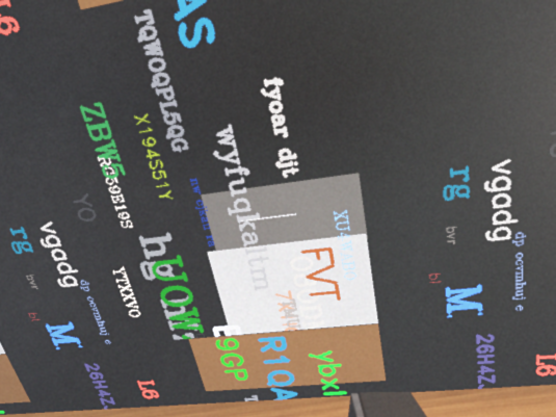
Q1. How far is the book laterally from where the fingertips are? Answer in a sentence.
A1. With respect to the gripper tips, the lateral displacement of the book is 10 mm right.

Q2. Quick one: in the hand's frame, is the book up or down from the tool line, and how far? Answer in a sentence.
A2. The up/down move of the end effector in its own frame that lines it up with the book is 9 mm up.

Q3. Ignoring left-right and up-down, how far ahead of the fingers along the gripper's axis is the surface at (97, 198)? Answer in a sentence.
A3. Moving straight along its axis, the tool tip reaches the level of the surface at (97, 198) after 78 mm.

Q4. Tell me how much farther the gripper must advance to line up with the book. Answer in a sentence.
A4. The book lies ahead of the gripper tips, along the gripper axis, by 72 mm.

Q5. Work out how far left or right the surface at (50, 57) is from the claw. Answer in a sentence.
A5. Compared with the fingertips, the surface at (50, 57) sits off to the side by 32 mm left.

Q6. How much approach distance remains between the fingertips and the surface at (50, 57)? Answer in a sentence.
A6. To be level with the surface at (50, 57), the gripper must still advance 78 mm.

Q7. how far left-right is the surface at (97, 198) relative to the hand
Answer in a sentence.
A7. With respect to the gripper tips, the lateral displacement of the surface at (97, 198) is 25 mm left.

